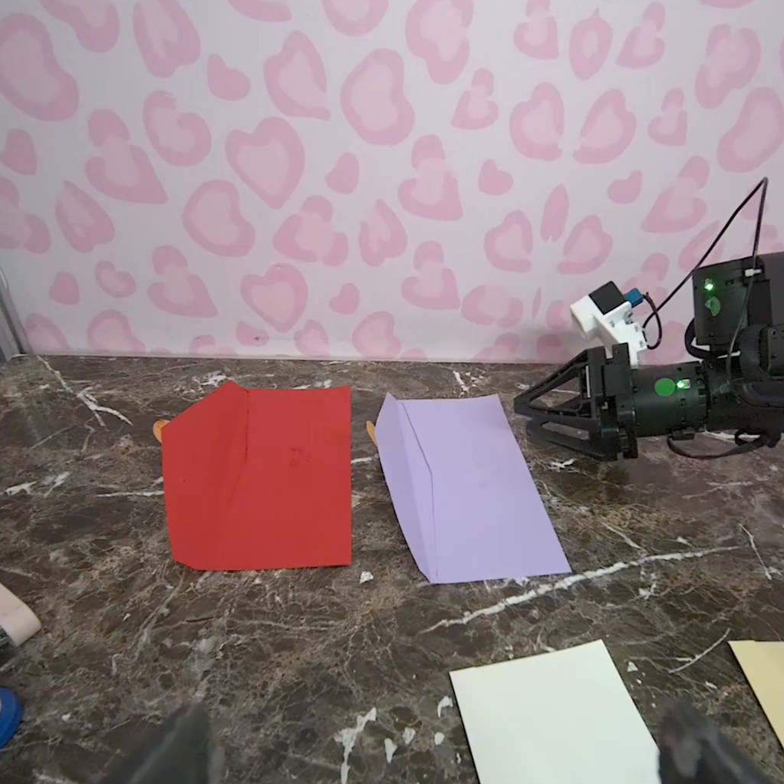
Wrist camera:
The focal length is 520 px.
Which way would you flick the red envelope at column 261, row 481, right or left from the camera's view, to shrink its gap to the lilac envelope at column 467, row 489? Answer: Right
From the camera's view, the space between the lilac envelope at column 467, row 489 and the red envelope at column 261, row 481 lies on which side of the red envelope at column 261, row 481, left or right? Answer: Right
If only the cream envelope at column 556, row 752 can be moved, which way, right or left, should it go in the camera image to line up with the gripper? Answer: Left
Does `assert z(the lilac envelope at column 467, row 489) <= z(the cream envelope at column 556, row 752)` pass, with z the distance along the camera's optical axis? Answer: No
Sliding a ruler held flat across the picture from its top edge downward, which of the lilac envelope at column 467, row 489 or the cream envelope at column 556, row 752 does the ruler reach first? Answer: The lilac envelope
Should someone push the cream envelope at column 556, row 752 leftward, as the camera sees it, to bring it within the gripper's reach? Answer: Yes
